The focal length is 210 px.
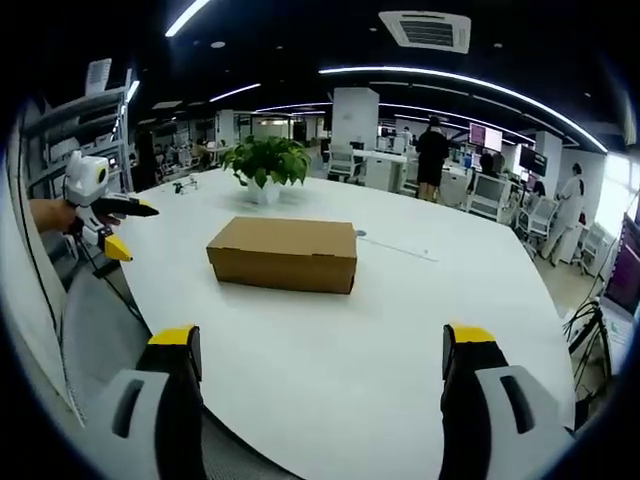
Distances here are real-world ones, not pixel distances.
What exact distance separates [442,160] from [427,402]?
9.421 feet

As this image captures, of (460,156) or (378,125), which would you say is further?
(378,125)

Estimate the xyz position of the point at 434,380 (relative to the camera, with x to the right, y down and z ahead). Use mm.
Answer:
(171, 217, 227)

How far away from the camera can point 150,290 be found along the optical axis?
0.363 m

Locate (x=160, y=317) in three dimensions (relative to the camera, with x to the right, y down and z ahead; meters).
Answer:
(-0.316, 0.161, 0.304)

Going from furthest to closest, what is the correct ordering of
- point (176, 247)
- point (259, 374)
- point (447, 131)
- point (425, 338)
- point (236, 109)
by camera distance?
point (236, 109), point (447, 131), point (176, 247), point (425, 338), point (259, 374)

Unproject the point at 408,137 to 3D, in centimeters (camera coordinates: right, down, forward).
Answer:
(237.7, -267.1, 490.2)

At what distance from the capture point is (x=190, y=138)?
5.114 m

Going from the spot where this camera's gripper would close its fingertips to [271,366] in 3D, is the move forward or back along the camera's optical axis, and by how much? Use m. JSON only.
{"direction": "forward", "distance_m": 0.133}

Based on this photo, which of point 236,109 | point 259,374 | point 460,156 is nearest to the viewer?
point 259,374

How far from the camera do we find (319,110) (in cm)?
529.7

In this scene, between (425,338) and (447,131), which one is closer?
(425,338)

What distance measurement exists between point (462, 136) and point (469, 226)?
6012 millimetres

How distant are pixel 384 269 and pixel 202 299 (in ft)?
1.370

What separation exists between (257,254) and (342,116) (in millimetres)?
5885

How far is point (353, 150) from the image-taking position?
3415mm

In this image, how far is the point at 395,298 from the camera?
1.309 feet

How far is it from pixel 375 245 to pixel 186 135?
6.909 meters

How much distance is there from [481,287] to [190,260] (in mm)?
766

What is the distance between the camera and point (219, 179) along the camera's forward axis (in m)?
1.357

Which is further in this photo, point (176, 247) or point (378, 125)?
point (378, 125)

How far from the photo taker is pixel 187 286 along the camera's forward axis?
0.396 meters

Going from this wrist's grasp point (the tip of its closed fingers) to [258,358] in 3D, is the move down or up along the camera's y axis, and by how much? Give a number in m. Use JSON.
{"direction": "down", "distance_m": 0.131}

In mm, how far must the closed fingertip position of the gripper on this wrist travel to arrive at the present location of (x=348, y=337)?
223

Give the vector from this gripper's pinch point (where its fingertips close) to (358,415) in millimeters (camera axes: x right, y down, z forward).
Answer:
(37, 175, 66)

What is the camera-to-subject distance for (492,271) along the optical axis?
0.465 meters

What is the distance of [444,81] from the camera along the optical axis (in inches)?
123.80
